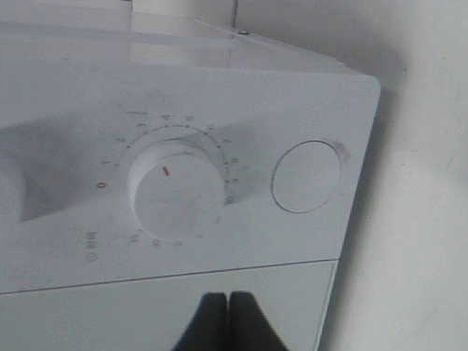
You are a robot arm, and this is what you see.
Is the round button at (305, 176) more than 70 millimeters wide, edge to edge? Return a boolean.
False
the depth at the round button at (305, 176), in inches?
8.3 inches.
